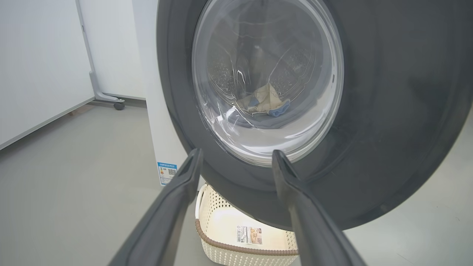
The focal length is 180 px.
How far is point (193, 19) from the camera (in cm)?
35.0
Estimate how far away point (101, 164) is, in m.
0.734
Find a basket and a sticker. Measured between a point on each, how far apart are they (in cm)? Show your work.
Basket: pixel (219, 218), depth ≈ 58.0 cm
Sticker: pixel (248, 234), depth ≈ 54.3 cm
Gap across the image ≈ 9.8 cm
Depth gap = 58.0 - 54.3 = 3.7 cm
Distance = √(gap across the image² + depth gap²) = √(9.8² + 3.7²) = 10.5 cm
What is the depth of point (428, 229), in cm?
60.6
